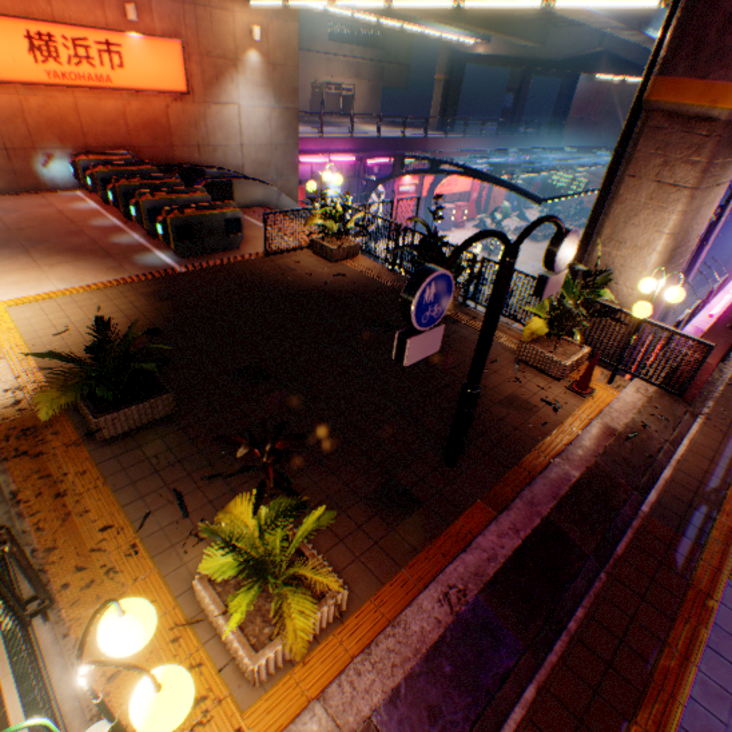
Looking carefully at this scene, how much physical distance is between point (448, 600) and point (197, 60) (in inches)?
776

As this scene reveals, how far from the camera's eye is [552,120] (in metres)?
62.6

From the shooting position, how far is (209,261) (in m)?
11.5

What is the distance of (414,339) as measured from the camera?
379cm

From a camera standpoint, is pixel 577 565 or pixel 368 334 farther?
pixel 368 334

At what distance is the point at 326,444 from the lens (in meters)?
6.26

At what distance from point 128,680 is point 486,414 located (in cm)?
570

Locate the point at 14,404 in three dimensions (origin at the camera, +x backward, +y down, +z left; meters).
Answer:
(-6.38, 0.57, 5.16)

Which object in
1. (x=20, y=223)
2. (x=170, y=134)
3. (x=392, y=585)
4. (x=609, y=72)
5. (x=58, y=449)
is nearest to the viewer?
(x=392, y=585)

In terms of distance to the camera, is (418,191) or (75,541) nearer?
(75,541)

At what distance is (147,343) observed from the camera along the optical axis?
26.3 ft

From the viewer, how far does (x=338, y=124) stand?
153 ft

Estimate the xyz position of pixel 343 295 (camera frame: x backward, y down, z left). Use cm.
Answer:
(-1051, -170, 52)

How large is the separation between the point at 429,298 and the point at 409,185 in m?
32.5

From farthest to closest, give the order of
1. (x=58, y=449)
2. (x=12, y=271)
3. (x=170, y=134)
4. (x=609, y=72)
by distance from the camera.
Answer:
(x=609, y=72)
(x=170, y=134)
(x=12, y=271)
(x=58, y=449)

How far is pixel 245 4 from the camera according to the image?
1669cm

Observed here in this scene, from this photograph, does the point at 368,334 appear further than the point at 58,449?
Yes

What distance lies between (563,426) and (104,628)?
22.1 ft

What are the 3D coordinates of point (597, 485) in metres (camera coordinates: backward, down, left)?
(-6.06, 1.73, -3.36)

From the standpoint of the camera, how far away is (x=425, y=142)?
32477mm

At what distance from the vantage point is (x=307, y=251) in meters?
12.8

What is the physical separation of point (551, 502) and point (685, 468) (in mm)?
2930

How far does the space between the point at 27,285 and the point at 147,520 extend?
7446mm
